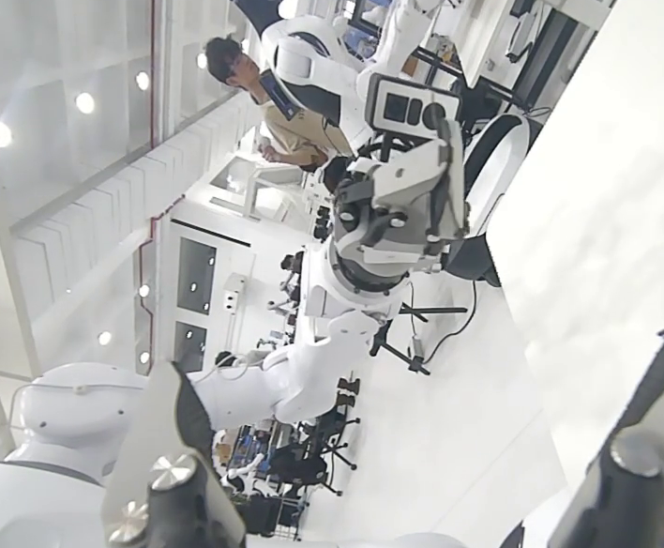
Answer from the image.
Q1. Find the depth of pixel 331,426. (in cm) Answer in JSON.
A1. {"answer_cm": 421.6}

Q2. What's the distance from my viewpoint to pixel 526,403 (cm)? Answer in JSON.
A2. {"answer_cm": 150.8}

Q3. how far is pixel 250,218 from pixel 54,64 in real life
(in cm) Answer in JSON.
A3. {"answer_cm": 233.6}

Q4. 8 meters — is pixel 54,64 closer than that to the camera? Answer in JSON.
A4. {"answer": true}

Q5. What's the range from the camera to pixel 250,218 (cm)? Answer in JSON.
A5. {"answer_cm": 606.9}

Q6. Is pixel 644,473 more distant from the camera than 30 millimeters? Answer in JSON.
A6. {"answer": true}

